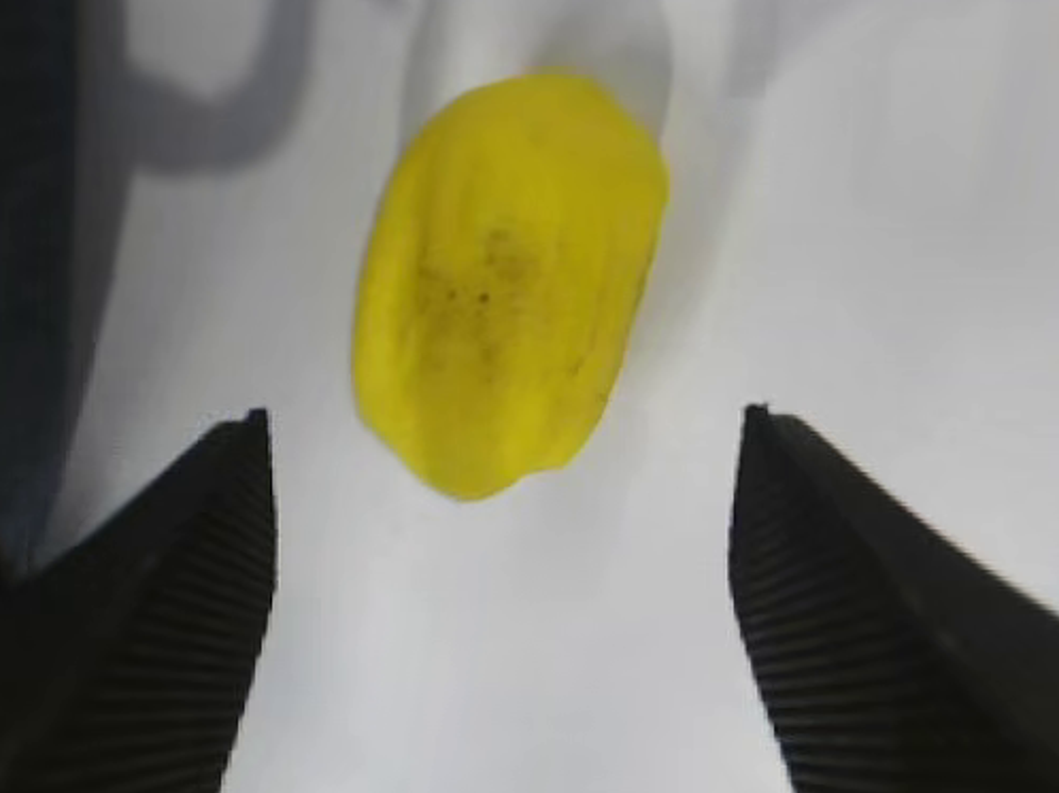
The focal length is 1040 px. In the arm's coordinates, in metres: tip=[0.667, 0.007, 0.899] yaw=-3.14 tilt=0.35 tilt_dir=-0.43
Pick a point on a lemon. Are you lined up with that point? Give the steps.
Lemon: at (509, 311)
Going straight down, the gripper lands at: (541, 421)
Offset right in the picture ≈ -0.004 m
Offset up in the picture ≈ 0.015 m
Picture right, in the arm's axes = (cos(yaw), sin(yaw)) = (cos(-3.14), sin(-3.14)) = (-1.000, -0.002)
Picture up, in the arm's axes = (-sin(yaw), cos(yaw)) = (0.002, -1.000)
Move = offset right * picture right + offset up * picture up = -0.004 * (-1.000, -0.002) + 0.015 * (0.002, -1.000) = (0.004, -0.015) m
Target = tip + move = (0.667, 0.007) + (0.004, -0.015) = (0.671, -0.008) m
Distance to move = sqrt(0.004^2 + (-0.015)^2) = 0.016 m
Lined up (within 0.02 m)? 0.016 < 0.02, so yes
